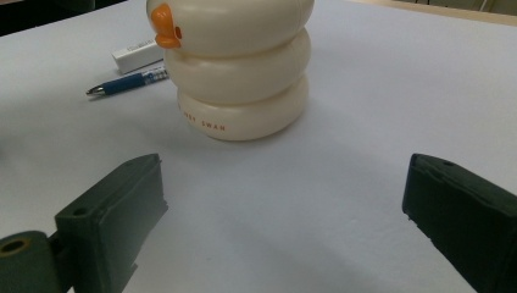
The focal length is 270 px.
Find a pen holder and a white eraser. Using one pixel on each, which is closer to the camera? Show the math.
Pen holder: pixel (235, 42), depth ≈ 13.7 cm
White eraser: pixel (143, 54), depth ≈ 28.3 cm
Comparison: 13.7 < 28.3
Closer: pen holder
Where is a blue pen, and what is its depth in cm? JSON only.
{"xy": [139, 79], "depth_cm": 25.9}
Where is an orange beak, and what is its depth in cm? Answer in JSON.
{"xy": [167, 40], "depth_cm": 14.1}
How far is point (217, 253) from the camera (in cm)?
13.6
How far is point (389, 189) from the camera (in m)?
0.15
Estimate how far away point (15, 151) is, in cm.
20.7
